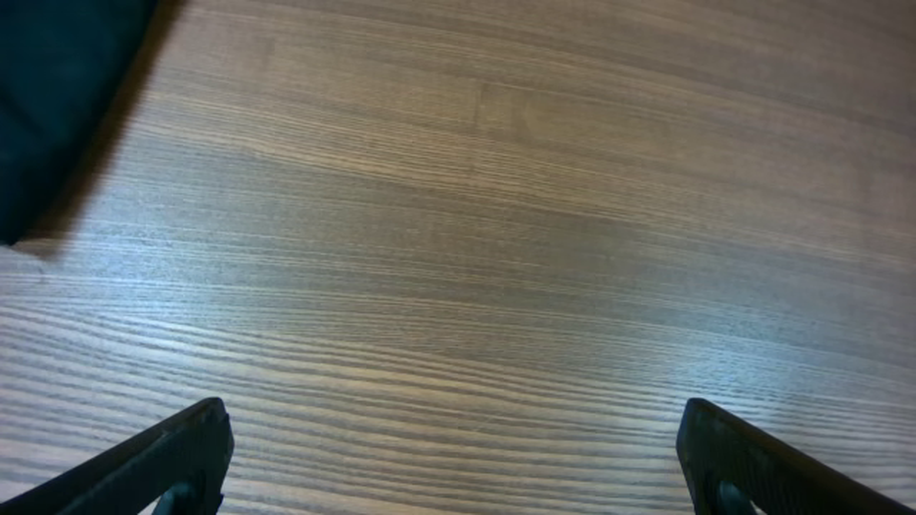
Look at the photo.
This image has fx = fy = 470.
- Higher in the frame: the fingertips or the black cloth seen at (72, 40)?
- The black cloth seen at (72, 40).
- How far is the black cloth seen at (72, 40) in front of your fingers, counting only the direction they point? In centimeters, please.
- About 24.5 centimeters.
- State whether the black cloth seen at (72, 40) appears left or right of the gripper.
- Left.
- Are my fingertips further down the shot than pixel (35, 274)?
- Yes.
